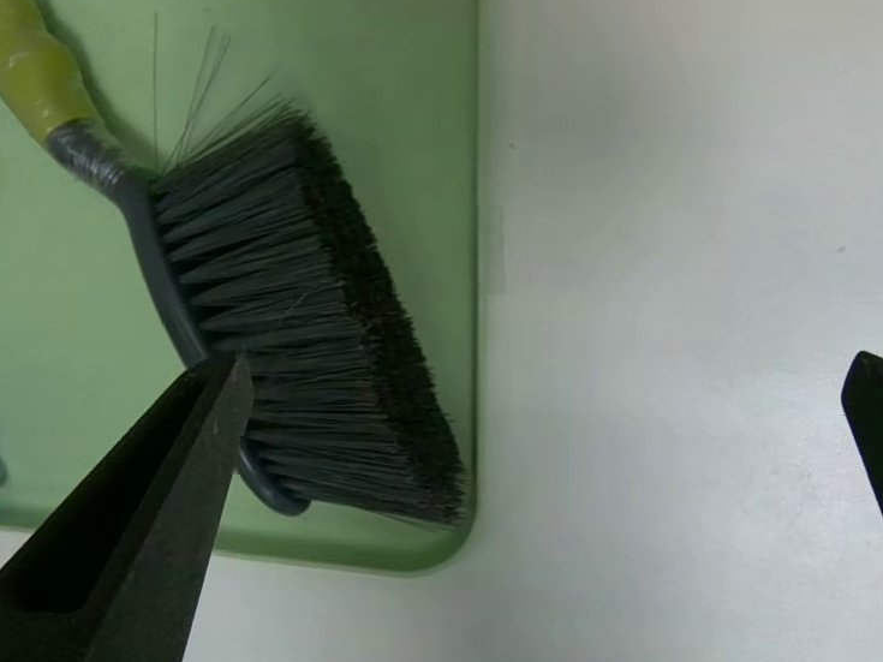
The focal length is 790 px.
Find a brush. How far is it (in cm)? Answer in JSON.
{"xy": [264, 273], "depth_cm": 25.5}
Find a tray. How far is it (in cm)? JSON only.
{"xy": [15, 285], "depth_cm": 33.0}
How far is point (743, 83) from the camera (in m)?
0.26
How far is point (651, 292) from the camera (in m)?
0.28
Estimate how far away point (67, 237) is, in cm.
32.0
